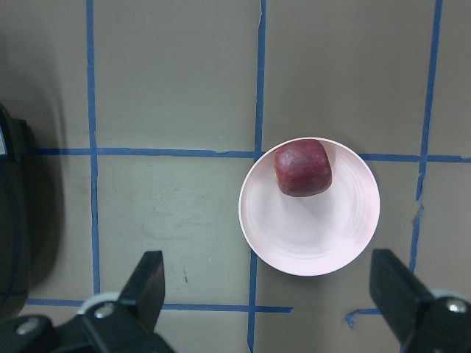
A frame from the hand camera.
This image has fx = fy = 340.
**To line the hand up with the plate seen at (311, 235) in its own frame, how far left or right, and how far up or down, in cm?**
Shift 8.5 centimeters to the right and 12.2 centimeters down.

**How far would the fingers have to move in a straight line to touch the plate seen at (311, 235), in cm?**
I estimate 36.7 centimeters.

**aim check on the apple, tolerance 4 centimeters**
No.

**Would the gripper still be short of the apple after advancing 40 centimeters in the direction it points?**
No.

